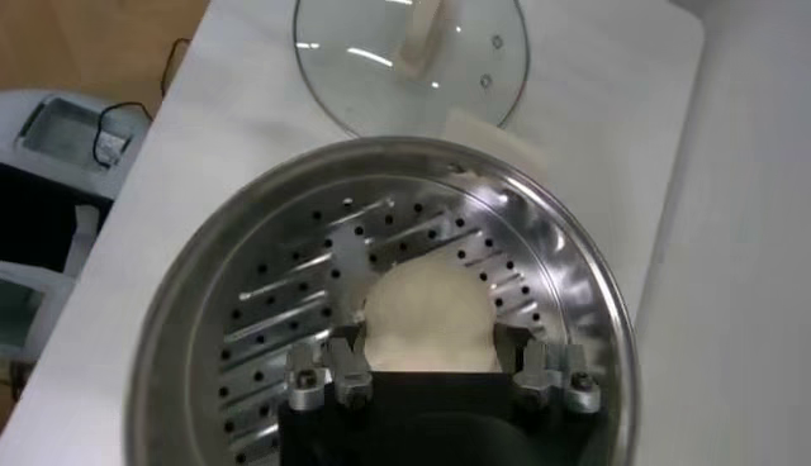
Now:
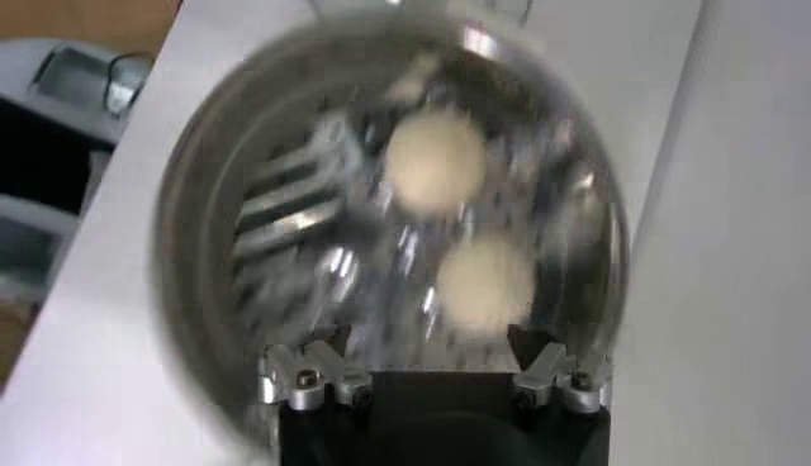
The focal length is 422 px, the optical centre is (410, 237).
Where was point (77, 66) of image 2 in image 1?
[67, 116]
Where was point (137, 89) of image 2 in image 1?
[128, 138]
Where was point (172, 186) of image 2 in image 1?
[153, 337]
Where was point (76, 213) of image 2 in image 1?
[61, 268]
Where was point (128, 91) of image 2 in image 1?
[119, 140]
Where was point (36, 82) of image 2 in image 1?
[22, 137]
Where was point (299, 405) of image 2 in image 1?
on the gripper
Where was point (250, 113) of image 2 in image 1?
[238, 238]
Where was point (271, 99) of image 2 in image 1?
[261, 219]
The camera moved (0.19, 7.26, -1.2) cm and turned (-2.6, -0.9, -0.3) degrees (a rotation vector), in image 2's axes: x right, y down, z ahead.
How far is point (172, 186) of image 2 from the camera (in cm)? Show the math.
In image 1: (153, 337)
Lens distortion: small
With the camera's turn undone = (153, 337) rotated by (2.6, 0.9, 0.3) degrees = (164, 315)
Shift in y = 315 − 186 = 129 px
Pixels from centre = 315 − 237 = 78 px
Depth = (focal length × move down − pixels from centre × move ahead) / shift = (422 × 7.26 − 78 × (-1.2)) / 129 = (3063.72 − (-93.6)) / 129 = 3157.32 / 129 = 24.5 cm
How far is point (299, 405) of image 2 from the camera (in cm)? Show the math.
In image 1: it moves with the camera, so can't triangulate
Depth ≈ 14.2 cm
